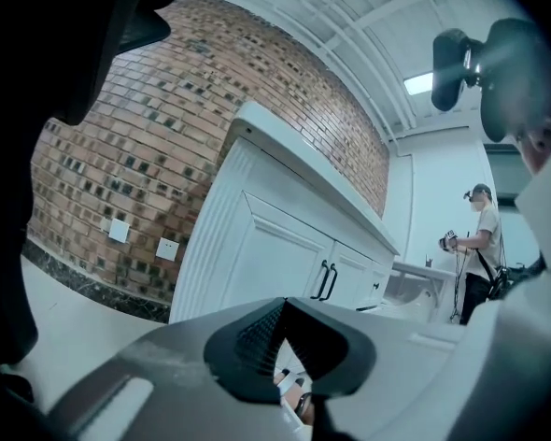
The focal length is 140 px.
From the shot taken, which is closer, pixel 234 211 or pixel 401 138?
pixel 234 211

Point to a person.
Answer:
[482, 245]

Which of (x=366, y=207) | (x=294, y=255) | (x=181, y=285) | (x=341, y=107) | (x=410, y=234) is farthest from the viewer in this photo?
(x=410, y=234)

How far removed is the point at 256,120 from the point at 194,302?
0.322 m

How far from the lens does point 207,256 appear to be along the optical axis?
0.716 feet

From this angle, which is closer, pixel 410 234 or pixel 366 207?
pixel 366 207

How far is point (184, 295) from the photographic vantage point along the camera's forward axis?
0.198 metres

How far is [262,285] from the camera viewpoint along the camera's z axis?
10.91 inches

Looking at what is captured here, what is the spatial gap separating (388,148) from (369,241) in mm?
2235

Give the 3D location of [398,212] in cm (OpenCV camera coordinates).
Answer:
(151.9, -11.1, 141.0)

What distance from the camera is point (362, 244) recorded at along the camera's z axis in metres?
0.463

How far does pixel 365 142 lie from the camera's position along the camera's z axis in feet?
4.295

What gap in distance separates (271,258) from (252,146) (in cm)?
22.4

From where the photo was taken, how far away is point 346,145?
3.708 ft

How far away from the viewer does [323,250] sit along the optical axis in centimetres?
36.0

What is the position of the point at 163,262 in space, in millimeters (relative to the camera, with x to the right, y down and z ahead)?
(-507, 184, 533)

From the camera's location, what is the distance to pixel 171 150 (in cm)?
53.2

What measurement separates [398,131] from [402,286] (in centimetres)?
220.8
